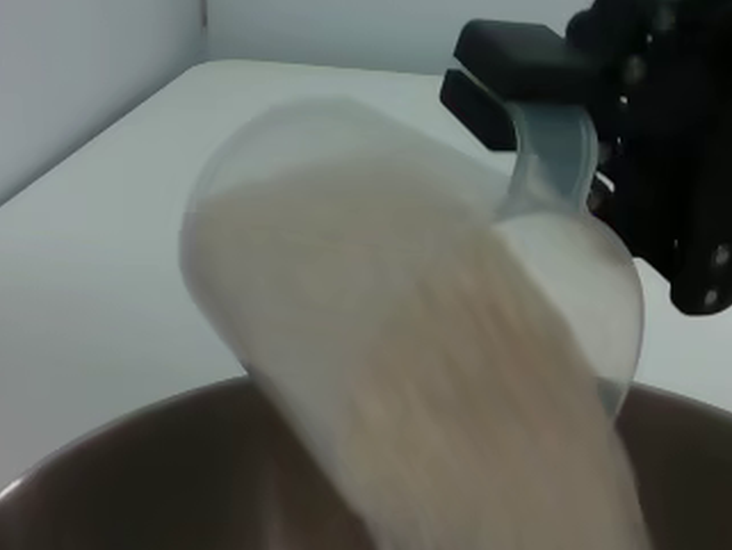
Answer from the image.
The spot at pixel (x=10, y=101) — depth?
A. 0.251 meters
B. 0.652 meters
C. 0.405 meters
B
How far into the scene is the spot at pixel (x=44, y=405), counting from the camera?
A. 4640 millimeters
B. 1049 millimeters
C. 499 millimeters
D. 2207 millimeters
C
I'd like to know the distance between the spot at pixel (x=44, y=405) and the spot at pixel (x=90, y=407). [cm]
1.7 centimeters
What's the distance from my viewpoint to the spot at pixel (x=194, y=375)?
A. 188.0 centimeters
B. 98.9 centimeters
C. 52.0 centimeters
C
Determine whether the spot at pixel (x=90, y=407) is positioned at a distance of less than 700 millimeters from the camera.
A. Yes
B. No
A
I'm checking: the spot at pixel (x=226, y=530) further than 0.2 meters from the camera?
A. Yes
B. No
A
